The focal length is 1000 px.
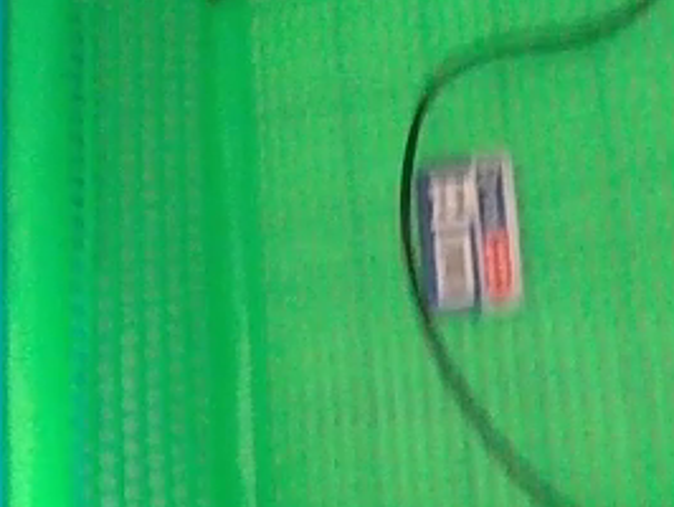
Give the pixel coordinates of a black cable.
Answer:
(452,373)

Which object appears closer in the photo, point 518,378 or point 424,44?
point 518,378

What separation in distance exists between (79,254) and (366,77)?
132 millimetres

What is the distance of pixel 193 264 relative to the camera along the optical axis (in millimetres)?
373

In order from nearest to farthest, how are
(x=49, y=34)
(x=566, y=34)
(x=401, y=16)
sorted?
(x=49, y=34) < (x=566, y=34) < (x=401, y=16)

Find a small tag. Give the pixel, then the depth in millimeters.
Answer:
[464, 237], 356 millimeters

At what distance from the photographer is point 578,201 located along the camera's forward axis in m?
0.347

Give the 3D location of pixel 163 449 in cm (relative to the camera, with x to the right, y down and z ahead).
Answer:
(-6.0, 6.8, 33.8)

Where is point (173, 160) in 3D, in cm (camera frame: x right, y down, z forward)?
(-6.2, -3.4, 37.5)

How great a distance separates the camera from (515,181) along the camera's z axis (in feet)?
1.167

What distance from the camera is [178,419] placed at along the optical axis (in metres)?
0.349

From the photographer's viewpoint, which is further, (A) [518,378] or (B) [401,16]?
(B) [401,16]

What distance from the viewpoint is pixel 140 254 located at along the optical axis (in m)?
0.349

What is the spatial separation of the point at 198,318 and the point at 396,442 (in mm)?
86

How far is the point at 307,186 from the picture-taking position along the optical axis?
383 millimetres

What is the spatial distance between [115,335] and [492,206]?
138 mm

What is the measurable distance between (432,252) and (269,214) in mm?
67

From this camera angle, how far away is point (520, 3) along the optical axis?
370 mm

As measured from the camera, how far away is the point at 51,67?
32.5 centimetres
